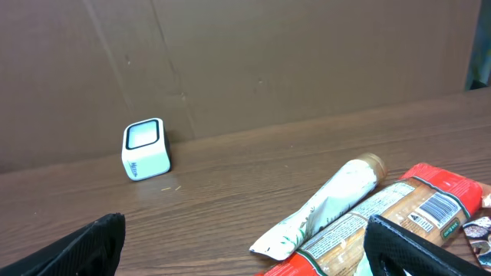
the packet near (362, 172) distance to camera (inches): 13.0
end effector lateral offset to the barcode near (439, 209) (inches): 8.4 right
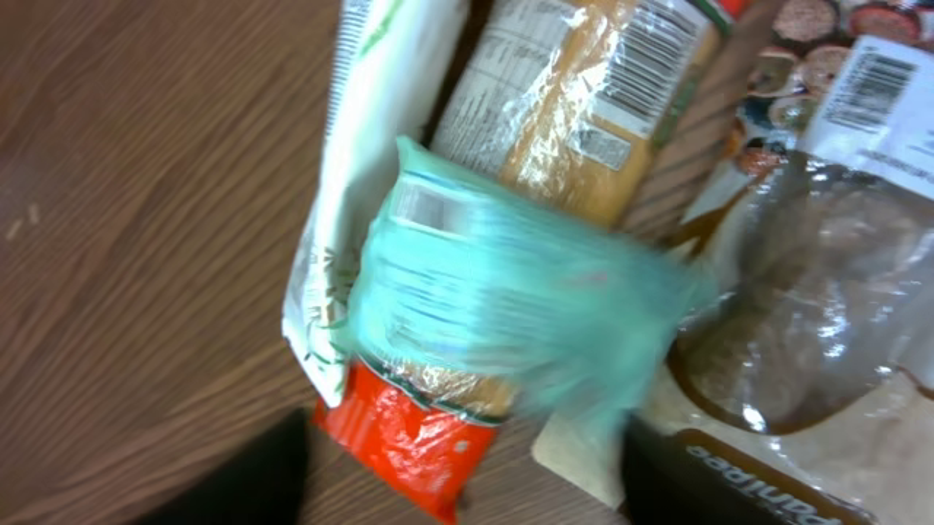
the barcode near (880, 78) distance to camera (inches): 6.0
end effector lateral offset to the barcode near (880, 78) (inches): 5.4 right
